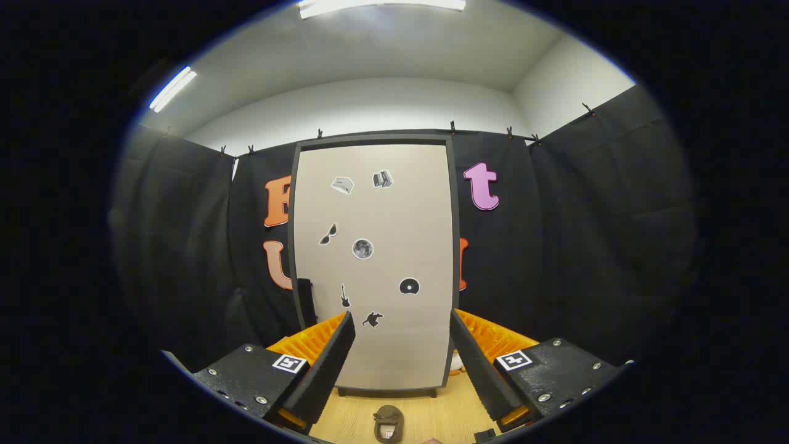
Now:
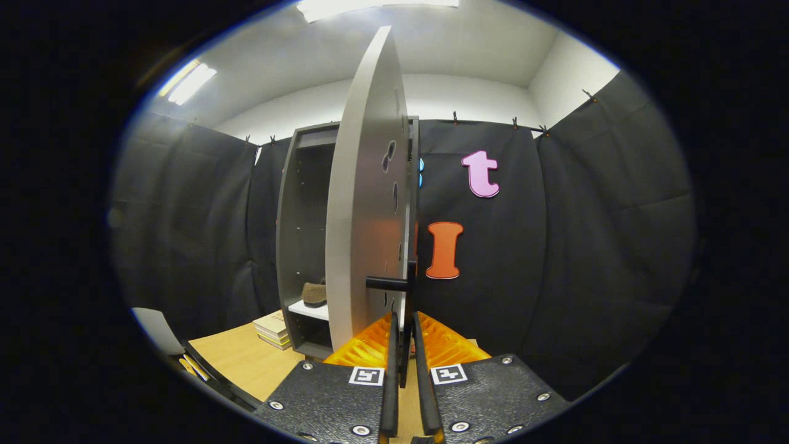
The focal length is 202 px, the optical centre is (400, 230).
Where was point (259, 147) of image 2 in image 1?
[235, 158]
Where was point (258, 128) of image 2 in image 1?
[232, 137]
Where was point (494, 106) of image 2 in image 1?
[481, 112]
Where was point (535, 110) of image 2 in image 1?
[521, 116]
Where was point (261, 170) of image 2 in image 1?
[240, 185]
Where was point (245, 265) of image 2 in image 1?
[239, 292]
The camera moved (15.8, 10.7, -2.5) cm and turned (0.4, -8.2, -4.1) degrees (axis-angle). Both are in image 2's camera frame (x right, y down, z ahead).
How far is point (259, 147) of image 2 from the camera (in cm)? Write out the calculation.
In image 1: (235, 158)
Lens distortion: too large to triangulate
Depth ≈ 115.2 cm
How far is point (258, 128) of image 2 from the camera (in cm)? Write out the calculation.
In image 1: (232, 137)
Lens distortion: too large to triangulate
Depth ≈ 123.1 cm
